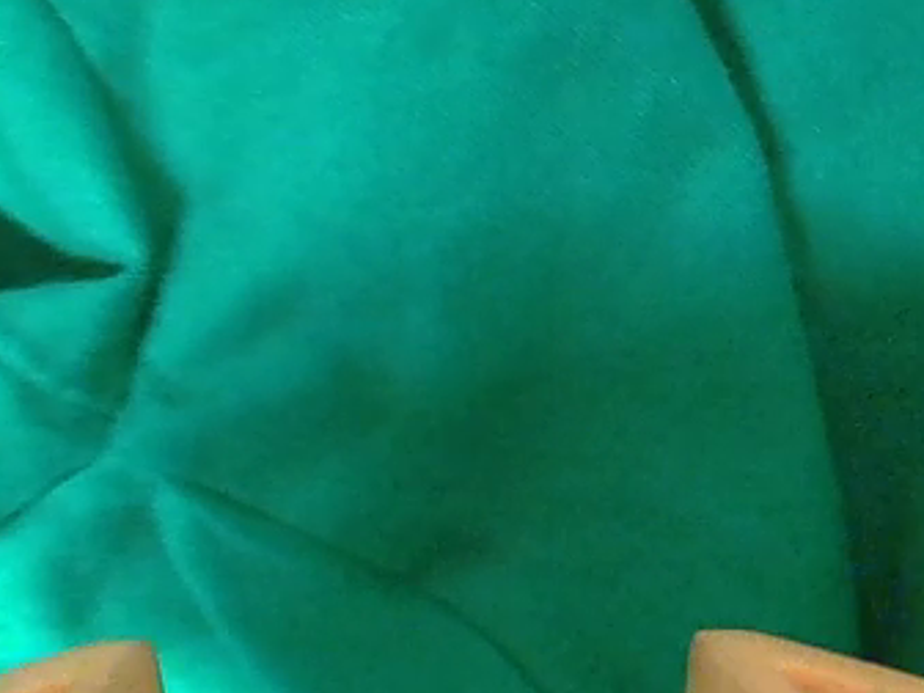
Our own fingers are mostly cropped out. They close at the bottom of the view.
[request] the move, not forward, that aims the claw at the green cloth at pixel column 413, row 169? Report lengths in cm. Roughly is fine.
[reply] 0cm left, 3cm up
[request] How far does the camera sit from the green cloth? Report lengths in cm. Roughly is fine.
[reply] 11cm
